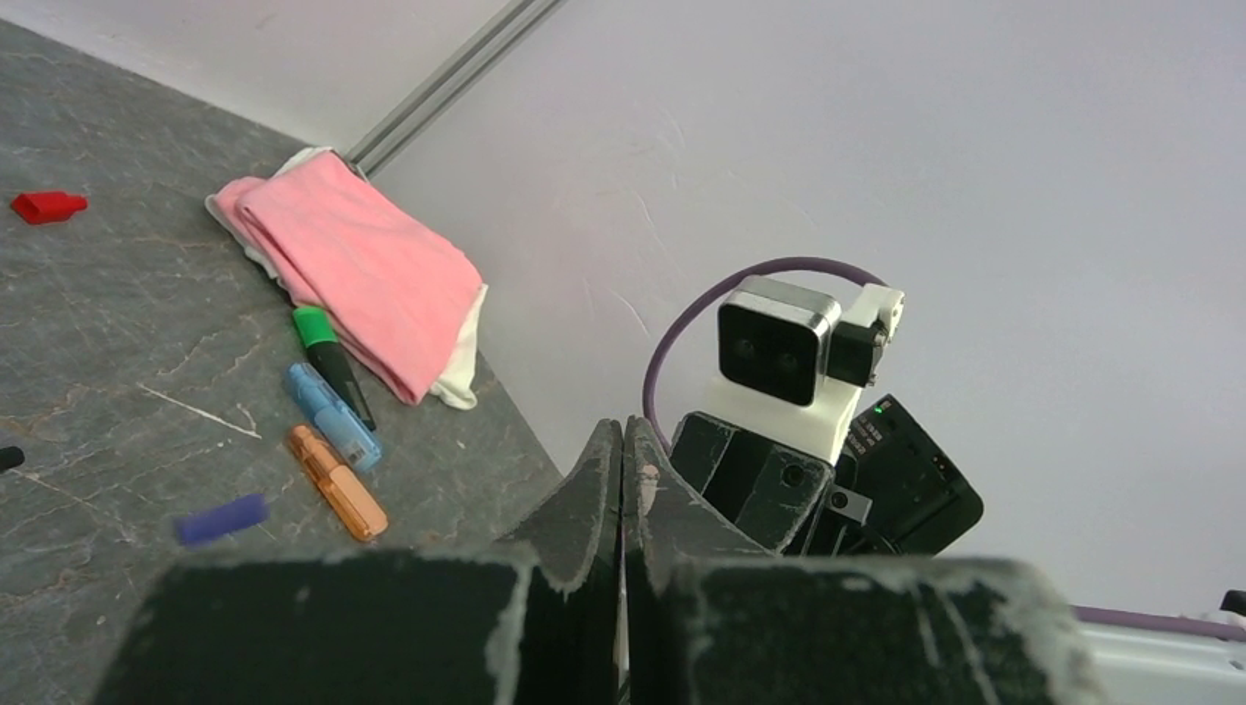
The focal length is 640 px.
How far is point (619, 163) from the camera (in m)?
0.721
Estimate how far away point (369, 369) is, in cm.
51.5
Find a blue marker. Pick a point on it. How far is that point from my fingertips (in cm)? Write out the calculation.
Where the fingertips would meet: pixel (624, 434), depth ≈ 14.9 cm
Blue marker: pixel (318, 400), depth ≈ 41.8 cm
Forward = object depth − fingertip depth = 41.8 − 14.9 = 26.9 cm
Right of the fingertips ≈ -20.6 cm
Down from the fingertips ≈ 1.2 cm
Straight-line distance = √(forward² + right² + down²) = √(26.9² + (-20.6)² + 1.2²) = 33.9 cm
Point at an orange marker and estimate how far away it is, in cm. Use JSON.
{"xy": [326, 470], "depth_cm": 39.2}
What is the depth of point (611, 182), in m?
0.723
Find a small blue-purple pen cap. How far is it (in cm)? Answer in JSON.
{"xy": [200, 528], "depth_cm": 31.3}
